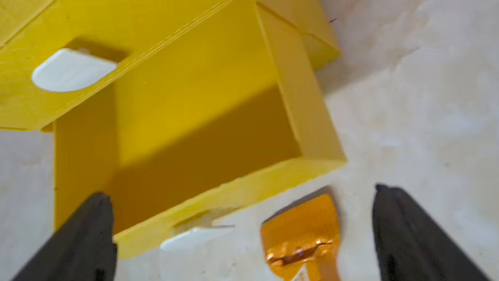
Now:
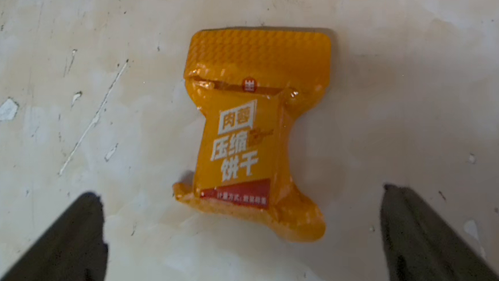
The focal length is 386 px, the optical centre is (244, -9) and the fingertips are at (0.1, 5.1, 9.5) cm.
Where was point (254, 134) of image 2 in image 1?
out of view
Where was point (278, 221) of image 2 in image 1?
out of view
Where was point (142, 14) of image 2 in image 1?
[228, 228]
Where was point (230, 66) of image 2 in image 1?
[285, 243]
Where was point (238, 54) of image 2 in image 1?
[287, 232]
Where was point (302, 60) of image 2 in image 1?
[320, 220]
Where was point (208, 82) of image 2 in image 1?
[279, 260]
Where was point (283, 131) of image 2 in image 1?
[328, 274]
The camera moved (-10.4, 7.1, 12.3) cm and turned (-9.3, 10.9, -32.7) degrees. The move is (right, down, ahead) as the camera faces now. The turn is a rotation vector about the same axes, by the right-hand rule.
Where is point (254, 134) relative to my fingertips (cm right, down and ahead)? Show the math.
Match in image 1: out of view, so can't triangulate
Depth by eye ≈ 15.9 cm
Right of the camera ≈ 0.4 cm
Down from the camera ≈ 5.5 cm
Offset = (right, down, depth) - fingertips = (0.4, 5.5, 15.9) - (0.1, 5.1, 9.5) = (0.3, 0.4, 6.4) cm
Would the fingertips close on that exact spot? no
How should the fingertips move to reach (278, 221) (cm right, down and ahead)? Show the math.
Match in image 1: out of view, so can't triangulate
Depth by eye ≈ 14.9 cm
Right of the camera ≈ 1.3 cm
Down from the camera ≈ 8.3 cm
Offset = (right, down, depth) - fingertips = (1.3, 8.3, 14.9) - (0.1, 5.1, 9.5) = (1.2, 3.2, 5.4) cm
Would the fingertips close on that exact spot? no
